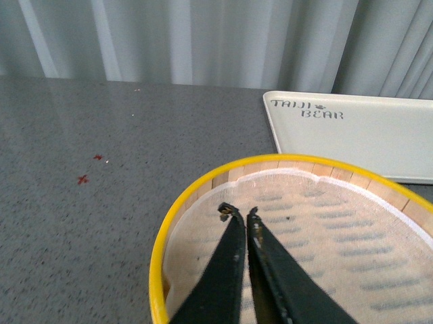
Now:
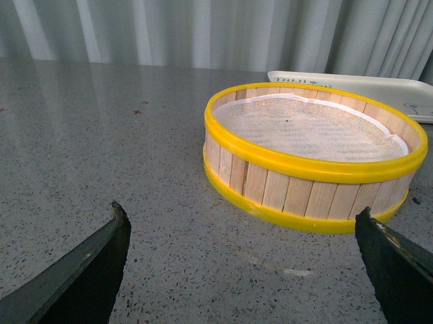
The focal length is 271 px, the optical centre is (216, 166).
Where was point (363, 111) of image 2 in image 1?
[403, 209]
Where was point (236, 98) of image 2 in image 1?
[213, 186]
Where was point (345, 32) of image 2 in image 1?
[358, 40]
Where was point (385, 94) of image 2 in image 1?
[408, 122]
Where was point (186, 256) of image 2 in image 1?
out of view
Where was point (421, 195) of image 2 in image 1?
out of view
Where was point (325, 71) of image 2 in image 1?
[332, 85]
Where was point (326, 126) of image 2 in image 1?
[346, 229]
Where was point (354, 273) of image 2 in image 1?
out of view
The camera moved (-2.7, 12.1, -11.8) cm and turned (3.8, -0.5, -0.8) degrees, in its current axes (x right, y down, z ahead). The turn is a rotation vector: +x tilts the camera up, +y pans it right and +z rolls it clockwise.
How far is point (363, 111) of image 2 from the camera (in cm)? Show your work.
Same point in image 1: (403, 209)
Lens distortion: small
Without the rotation = (403, 209) rotated by (-3.8, 0.5, 0.8) degrees = (408, 231)
Shift in y = 231 − 111 = 120 px
Pixels from centre = 231 − 166 = 65 px
Depth = (focal length × move down − pixels from centre × move ahead) ÷ shift = (271 × 12.1 − 65 × (-11.8)) ÷ 120 = (3279.1 − (-767)) ÷ 120 = 4046.1 ÷ 120 = 33.7 cm
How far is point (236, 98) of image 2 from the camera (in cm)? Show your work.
Same point in image 1: (213, 186)
Lens distortion: small
Without the rotation = (213, 186) rotated by (-3.8, 0.5, 0.8) degrees = (215, 204)
Shift in y = 204 − 98 = 106 px
Pixels from centre = 204 − 166 = 38 px
Depth = (focal length × move down − pixels from centre × move ahead) ÷ shift = (271 × 12.1 − 38 × (-11.8)) ÷ 106 = (3279.1 − (-448.4)) ÷ 106 = 3727.5 ÷ 106 = 35.2 cm
